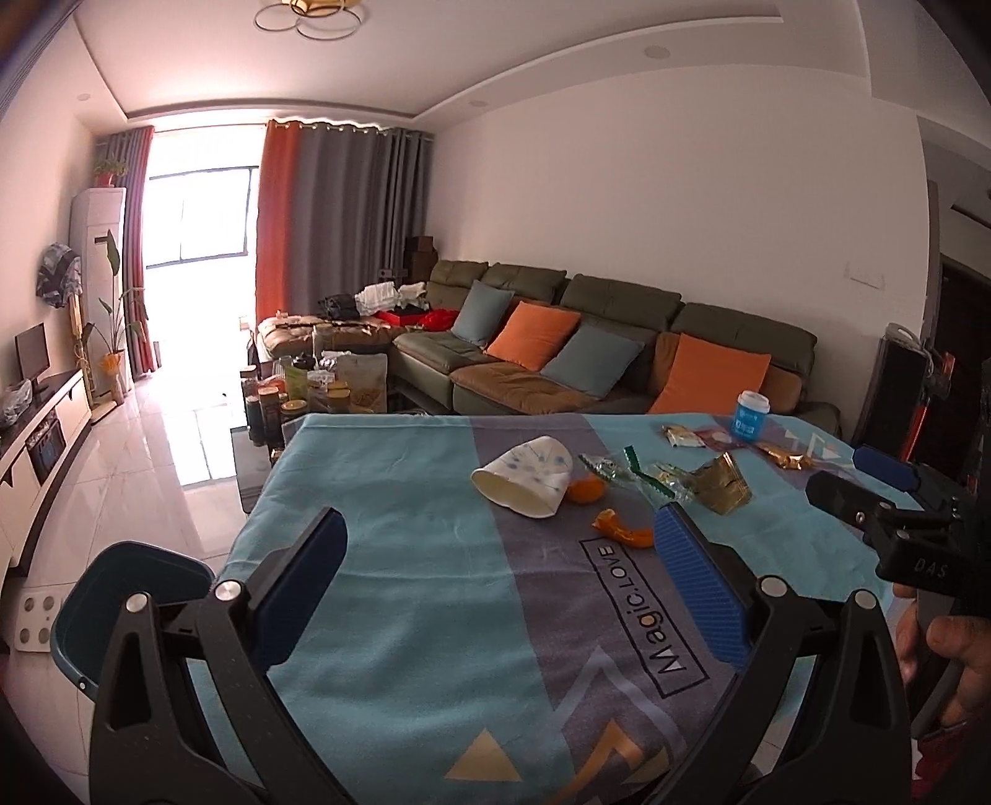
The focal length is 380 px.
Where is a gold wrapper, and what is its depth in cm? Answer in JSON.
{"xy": [721, 488], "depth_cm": 33.3}
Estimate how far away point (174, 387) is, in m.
2.229
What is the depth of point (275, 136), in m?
2.384
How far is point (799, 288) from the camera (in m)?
1.290
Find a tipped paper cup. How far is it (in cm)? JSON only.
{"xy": [527, 477], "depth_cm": 34.1}
